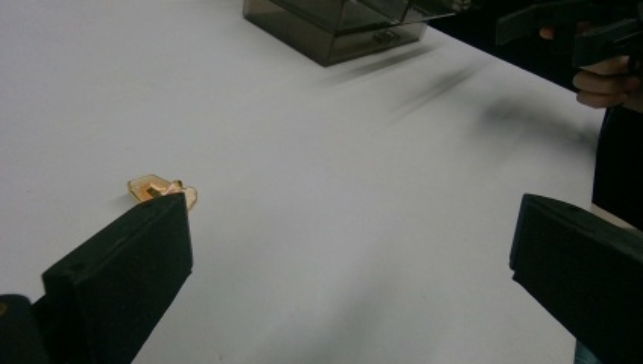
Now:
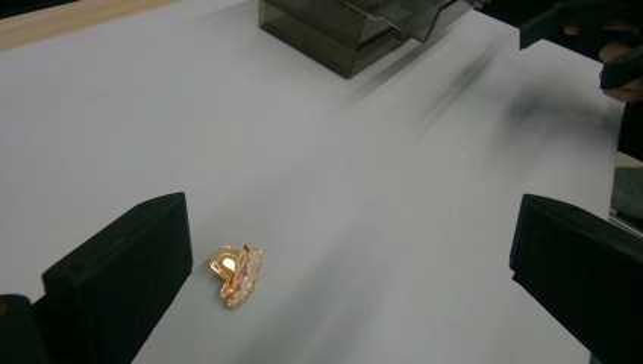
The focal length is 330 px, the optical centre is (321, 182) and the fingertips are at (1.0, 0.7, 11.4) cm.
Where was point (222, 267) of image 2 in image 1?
[143, 194]
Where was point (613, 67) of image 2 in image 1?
[583, 39]
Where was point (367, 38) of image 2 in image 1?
[346, 28]
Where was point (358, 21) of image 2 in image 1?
[337, 4]
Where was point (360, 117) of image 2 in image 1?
[333, 98]
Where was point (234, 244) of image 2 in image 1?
[164, 176]
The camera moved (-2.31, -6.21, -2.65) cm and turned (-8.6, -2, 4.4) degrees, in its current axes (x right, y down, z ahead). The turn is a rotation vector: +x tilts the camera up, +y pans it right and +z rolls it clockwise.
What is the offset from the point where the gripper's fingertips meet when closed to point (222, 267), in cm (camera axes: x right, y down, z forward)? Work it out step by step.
Same point in image 1: (143, 194)
Lens distortion: small
With the camera's turn undone = (143, 194) rotated by (8.6, 2, -4.4) degrees = (157, 158)
Shift in y = 158 - 267 = -109 px
Pixels from centre = 158 - 182 = -24 px
Depth = (focal length * move down - pixels from centre * move ahead) / shift = (330 * (-6.21) - (-24) * (-2.65)) / (-109) = (-2049.3 - 63.6) / (-109) = -2112.9 / (-109) = 19.4 cm
Right of the camera = (x - centre x) * depth / focal length = (222 - 321) * 19.4 / 330 = -5.8 cm
Down from the camera = (y - centre y) * depth / focal length = (267 - 182) * 19.4 / 330 = 5.0 cm
From the fingertips = (right, down, depth) - fingertips = (-5.8, 5.0, 19.4) - (1.0, 0.7, 11.4) = (-6.8, 4.3, 8.0) cm
Between the fingers? no
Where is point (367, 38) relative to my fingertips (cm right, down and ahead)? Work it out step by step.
Same point in image 1: (346, 28)
Lens distortion: small
With the camera's turn undone = (346, 28) rotated by (8.6, 2, -4.4) degrees = (345, -40)
Shift in y = -40 - 38 = -78 px
Pixels from centre = -40 - 182 = -222 px
Depth = (focal length * move down - pixels from centre * move ahead) / shift = (330 * (-6.21) - (-222) * (-2.65)) / (-78) = (-2049.3 - 588.3) / (-78) = -2637.6 / (-78) = 33.8 cm
Right of the camera = (x - centre x) * depth / focal length = (367 - 321) * 33.8 / 330 = 4.7 cm
Down from the camera = (y - centre y) * depth / focal length = (38 - 182) * 33.8 / 330 = -14.7 cm
From the fingertips = (right, down, depth) - fingertips = (4.7, -14.7, 33.8) - (1.0, 0.7, 11.4) = (3.7, -15.4, 22.4) cm
Between the fingers? no
